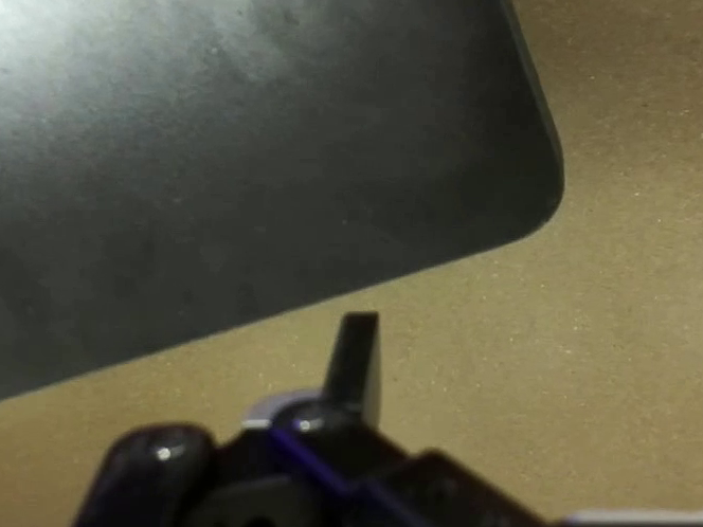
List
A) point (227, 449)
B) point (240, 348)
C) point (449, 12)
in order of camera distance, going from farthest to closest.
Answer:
point (240, 348)
point (449, 12)
point (227, 449)

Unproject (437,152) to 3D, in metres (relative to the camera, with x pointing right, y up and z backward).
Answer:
(0.025, 0.031, -0.219)

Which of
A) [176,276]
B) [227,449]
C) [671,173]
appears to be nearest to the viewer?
[227,449]

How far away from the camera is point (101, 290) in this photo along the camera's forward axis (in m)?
0.265

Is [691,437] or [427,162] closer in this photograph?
[427,162]

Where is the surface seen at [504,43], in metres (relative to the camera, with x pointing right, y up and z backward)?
(0.041, 0.059, -0.203)

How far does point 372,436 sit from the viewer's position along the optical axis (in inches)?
4.39

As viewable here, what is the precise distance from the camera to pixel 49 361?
28.1cm

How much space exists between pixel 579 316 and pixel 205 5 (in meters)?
0.816

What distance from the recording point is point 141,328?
266mm

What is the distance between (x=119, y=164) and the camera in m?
0.246

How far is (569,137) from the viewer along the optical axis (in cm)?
86.8

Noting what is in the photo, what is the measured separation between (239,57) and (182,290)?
0.078 meters

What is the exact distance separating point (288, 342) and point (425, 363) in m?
0.190

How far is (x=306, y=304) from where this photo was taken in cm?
24.7

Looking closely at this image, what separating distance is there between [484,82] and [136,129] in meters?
0.105

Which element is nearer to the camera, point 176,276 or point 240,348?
point 176,276

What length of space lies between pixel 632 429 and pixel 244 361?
538 mm

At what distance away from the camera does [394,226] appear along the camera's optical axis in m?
0.230

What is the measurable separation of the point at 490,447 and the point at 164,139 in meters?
0.912

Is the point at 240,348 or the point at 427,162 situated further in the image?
the point at 240,348

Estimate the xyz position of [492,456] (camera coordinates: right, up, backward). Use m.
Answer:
(0.198, -0.270, -1.072)

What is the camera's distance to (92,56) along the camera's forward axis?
0.234 meters
